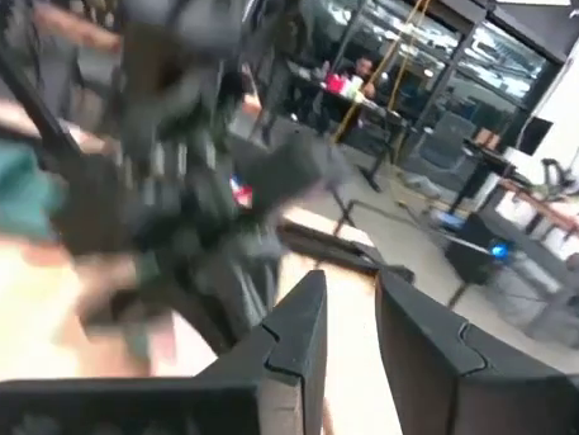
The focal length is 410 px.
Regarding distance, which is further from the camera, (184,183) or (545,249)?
(545,249)

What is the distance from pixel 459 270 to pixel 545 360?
97.9 centimetres

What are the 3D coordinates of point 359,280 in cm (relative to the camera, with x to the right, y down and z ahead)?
(11.7, 10.6, 68.5)

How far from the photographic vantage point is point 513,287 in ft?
11.042

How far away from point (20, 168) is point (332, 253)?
0.444 metres

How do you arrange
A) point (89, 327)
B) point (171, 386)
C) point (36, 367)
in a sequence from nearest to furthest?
point (171, 386) < point (89, 327) < point (36, 367)

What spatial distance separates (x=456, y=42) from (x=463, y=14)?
0.943 ft

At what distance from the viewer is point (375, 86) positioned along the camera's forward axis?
4556 millimetres

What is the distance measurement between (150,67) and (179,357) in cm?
26.8

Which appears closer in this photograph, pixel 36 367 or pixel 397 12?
pixel 36 367

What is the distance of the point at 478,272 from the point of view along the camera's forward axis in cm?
325.3

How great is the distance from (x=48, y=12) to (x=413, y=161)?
4.064m

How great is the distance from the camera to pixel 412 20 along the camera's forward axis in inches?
170.83

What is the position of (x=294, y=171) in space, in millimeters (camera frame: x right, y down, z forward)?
(3, -22, 200)

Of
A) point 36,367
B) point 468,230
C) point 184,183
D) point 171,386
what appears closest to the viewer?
point 171,386

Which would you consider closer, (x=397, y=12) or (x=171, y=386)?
(x=171, y=386)

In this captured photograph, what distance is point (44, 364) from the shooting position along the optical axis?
1.107 feet

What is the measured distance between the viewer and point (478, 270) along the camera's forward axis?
3.240 metres

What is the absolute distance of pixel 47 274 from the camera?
41.9 centimetres

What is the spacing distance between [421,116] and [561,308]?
258.3 centimetres

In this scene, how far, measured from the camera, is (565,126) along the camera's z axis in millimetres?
4500

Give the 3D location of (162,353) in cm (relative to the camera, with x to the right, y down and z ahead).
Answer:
(-11.3, 12.2, 38.0)

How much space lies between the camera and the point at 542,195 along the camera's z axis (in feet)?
11.304
